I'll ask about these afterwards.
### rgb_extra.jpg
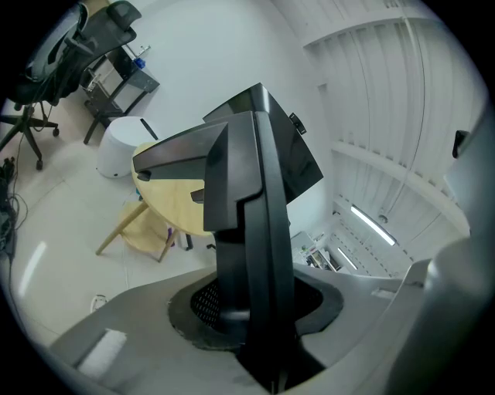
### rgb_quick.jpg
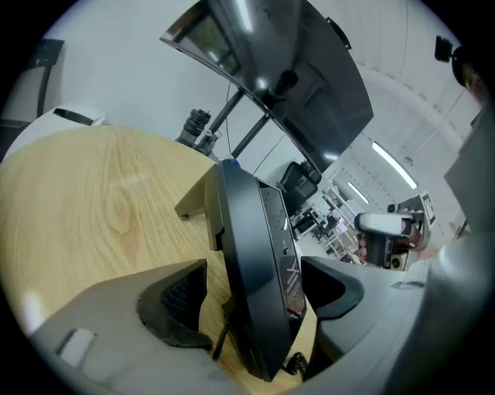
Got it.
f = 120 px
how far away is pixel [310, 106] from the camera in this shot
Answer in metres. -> 0.474
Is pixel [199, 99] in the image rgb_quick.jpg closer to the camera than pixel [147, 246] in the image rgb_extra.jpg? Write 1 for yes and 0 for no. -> 0
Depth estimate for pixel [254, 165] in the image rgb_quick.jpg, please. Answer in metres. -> 1.453
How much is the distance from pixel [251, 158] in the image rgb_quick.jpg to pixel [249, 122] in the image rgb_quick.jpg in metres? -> 0.453
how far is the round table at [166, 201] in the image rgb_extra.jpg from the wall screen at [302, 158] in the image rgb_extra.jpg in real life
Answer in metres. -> 1.132
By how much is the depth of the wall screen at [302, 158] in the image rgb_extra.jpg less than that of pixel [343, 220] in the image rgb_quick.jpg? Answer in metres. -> 1.838
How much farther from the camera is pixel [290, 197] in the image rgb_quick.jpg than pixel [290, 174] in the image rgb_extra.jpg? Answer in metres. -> 0.244
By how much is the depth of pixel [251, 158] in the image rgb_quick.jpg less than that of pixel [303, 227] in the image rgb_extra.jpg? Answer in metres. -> 1.770
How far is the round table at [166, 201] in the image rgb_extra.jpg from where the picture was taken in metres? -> 0.351
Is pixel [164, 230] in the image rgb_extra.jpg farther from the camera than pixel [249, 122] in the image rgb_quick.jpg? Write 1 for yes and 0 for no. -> 0
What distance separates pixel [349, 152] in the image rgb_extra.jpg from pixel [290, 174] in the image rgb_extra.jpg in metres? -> 1.427
